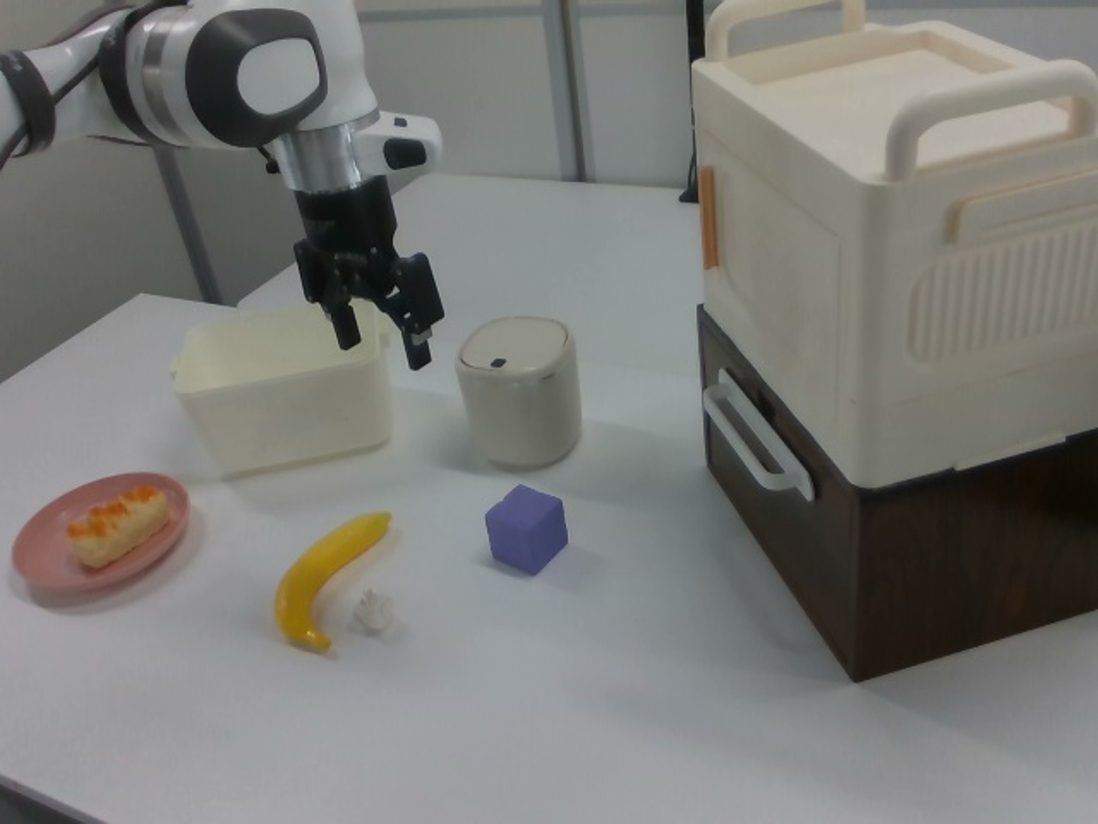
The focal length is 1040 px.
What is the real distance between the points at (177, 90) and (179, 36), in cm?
3.4
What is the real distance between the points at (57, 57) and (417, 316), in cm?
31.5
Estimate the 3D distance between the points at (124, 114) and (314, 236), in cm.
16.8
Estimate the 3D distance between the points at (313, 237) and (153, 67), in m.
0.188
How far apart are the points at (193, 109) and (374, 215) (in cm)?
18.0
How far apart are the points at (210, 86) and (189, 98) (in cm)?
1.7
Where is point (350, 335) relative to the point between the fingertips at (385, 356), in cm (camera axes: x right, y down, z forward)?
-3.5, -2.0, 2.1
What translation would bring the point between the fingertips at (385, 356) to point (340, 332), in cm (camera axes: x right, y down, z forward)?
-4.2, -2.2, 1.0
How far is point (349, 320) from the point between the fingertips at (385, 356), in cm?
5.1
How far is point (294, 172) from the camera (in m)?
0.807
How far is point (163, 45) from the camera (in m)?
0.692
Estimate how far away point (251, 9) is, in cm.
70.7
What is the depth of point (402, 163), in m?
0.815
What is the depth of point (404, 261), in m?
0.838
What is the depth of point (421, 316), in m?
0.852
